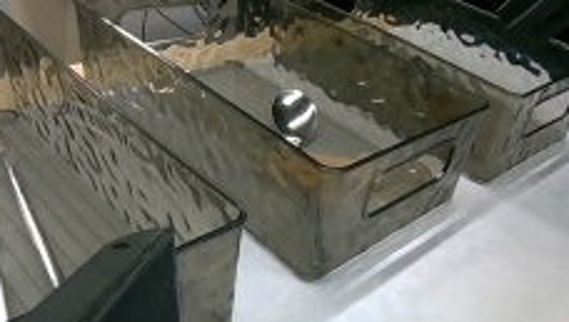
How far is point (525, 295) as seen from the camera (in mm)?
305

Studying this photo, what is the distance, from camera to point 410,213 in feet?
1.117

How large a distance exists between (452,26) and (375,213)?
324 millimetres

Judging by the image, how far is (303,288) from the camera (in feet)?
0.963

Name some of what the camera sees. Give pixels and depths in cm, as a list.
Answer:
- spoon (295,113): 41.4 cm

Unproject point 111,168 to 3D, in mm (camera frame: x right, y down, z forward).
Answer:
(-95, 5, 312)

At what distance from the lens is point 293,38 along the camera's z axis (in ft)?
1.578

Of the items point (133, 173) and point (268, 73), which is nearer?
point (133, 173)

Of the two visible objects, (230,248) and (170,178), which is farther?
(170,178)

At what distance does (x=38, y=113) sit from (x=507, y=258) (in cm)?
31.7

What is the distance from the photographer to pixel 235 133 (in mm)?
302

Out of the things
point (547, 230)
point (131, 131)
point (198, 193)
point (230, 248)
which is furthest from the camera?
point (547, 230)

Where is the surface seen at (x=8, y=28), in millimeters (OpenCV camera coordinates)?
(-170, -81, 363)

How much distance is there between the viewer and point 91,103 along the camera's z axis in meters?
0.303

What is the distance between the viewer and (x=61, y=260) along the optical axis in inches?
11.42

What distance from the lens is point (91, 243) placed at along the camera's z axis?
0.304m

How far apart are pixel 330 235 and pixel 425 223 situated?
3.95 inches

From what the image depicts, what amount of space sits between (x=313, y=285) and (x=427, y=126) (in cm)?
15.7
